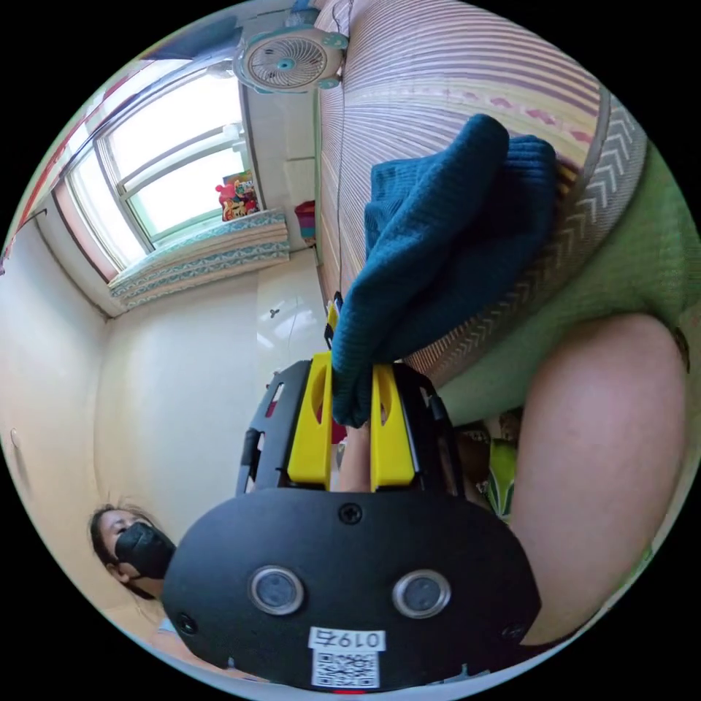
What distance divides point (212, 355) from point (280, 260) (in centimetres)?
118.9

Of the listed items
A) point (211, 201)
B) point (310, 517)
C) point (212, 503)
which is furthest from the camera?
point (211, 201)

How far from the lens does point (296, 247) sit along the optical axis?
2020mm

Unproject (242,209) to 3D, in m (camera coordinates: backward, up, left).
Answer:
(-1.516, 1.420, 1.052)

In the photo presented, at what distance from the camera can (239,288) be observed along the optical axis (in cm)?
194.4

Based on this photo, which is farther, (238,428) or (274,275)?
(274,275)

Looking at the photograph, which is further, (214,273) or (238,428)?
(214,273)

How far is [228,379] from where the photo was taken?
1.55 metres

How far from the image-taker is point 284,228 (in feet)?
5.44

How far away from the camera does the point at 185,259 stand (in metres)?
1.58

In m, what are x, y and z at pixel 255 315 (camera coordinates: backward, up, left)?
(-1.786, 0.391, 0.890)

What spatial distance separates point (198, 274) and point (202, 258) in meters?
0.26

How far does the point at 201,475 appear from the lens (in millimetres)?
1208

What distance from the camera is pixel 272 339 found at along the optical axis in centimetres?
163.9

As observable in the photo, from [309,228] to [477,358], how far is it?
84.78 inches

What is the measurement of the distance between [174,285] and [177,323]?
0.50m

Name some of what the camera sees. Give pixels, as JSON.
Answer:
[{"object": "striped purple-and-cream woven mat", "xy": [438, 80]}, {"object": "green textured cloth", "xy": [642, 255]}]

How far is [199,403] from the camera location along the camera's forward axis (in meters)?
1.46
